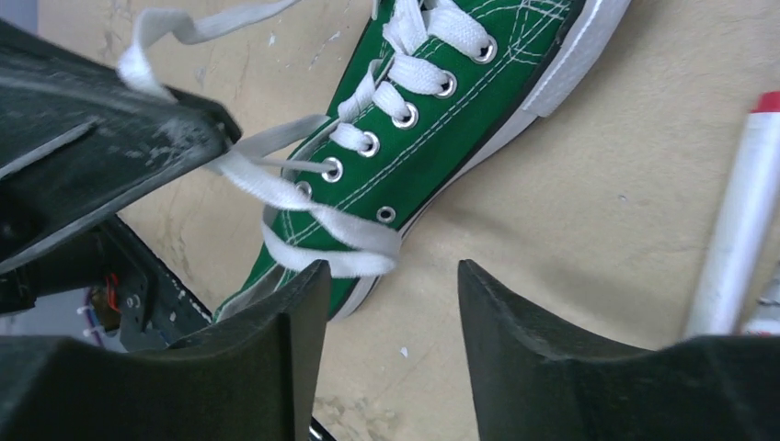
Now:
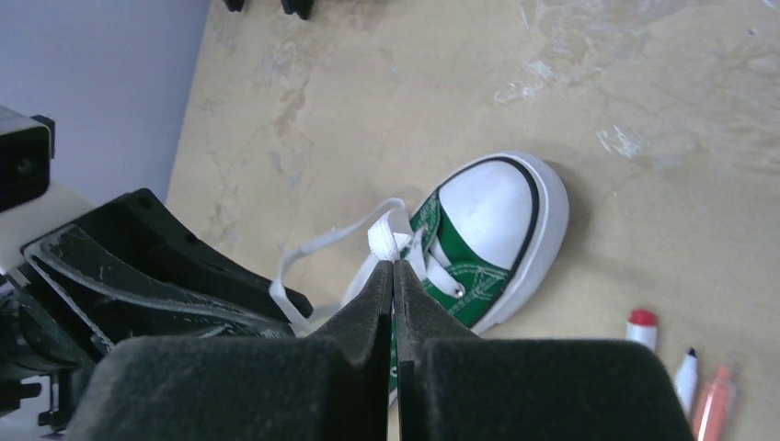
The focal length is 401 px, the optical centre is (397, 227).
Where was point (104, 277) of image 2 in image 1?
moved
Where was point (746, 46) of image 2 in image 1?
out of view
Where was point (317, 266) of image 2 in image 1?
[253, 92]
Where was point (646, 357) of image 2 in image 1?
on the gripper
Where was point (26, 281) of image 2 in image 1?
moved
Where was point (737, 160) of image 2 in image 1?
out of view
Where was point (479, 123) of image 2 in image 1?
out of view
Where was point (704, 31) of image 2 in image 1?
out of view
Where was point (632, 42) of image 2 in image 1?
out of view
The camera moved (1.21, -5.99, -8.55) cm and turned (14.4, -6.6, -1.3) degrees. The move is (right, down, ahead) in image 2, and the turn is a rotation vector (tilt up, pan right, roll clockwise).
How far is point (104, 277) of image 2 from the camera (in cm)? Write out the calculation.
In image 1: it moved, so can't triangulate
Depth by eye ≈ 18.4 cm
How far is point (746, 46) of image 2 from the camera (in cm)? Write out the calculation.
In image 1: out of view, so can't triangulate
Depth by eye ≈ 18.6 cm
